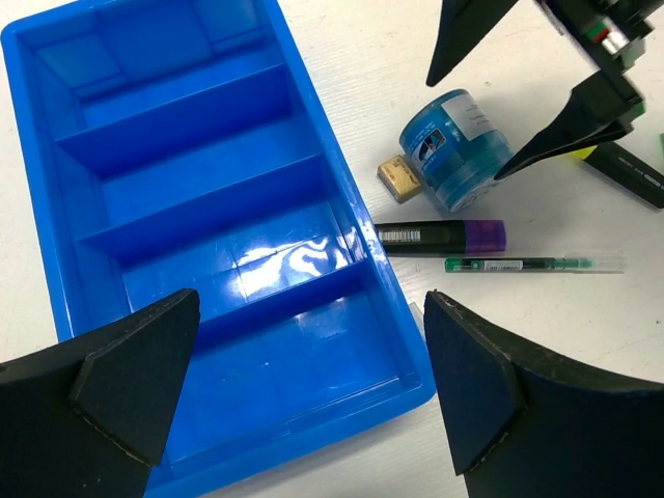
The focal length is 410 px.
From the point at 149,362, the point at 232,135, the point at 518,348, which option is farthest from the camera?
the point at 232,135

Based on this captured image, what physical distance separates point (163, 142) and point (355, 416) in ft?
0.873

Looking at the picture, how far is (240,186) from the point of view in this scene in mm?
289

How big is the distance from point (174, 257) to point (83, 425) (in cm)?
26.3

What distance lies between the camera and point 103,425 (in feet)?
0.286

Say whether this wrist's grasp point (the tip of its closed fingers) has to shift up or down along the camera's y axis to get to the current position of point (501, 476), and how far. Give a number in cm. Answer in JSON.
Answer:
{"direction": "down", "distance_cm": 3.0}

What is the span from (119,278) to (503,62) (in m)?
0.388

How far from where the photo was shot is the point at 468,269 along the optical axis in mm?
323

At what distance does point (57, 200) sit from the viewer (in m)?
0.272

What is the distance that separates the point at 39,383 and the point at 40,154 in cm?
26.4

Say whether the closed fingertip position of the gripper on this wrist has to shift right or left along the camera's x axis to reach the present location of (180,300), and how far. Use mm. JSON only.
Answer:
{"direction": "left", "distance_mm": 42}

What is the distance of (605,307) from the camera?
315mm

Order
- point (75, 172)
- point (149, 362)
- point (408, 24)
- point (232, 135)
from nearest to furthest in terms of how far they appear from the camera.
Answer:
point (149, 362) → point (75, 172) → point (232, 135) → point (408, 24)

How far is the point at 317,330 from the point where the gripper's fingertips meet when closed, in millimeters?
169

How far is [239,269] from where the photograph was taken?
32.8 cm

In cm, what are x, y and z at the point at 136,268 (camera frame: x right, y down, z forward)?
(-15.2, 1.2, 32.9)

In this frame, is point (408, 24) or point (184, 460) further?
point (408, 24)

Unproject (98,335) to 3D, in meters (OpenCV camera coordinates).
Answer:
(-0.055, 0.020, 0.098)

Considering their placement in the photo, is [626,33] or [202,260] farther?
[202,260]

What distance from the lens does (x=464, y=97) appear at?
29.6 centimetres

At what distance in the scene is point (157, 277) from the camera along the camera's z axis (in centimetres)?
32.7

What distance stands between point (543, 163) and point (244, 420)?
12.67 inches

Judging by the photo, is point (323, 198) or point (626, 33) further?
point (323, 198)

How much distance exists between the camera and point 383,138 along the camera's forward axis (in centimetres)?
35.9

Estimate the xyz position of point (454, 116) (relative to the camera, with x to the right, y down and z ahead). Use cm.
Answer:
(9.3, -9.7, 28.9)

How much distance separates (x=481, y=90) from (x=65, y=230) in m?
0.357

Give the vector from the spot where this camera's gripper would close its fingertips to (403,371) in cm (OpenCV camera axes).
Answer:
(5.9, 6.4, 12.7)
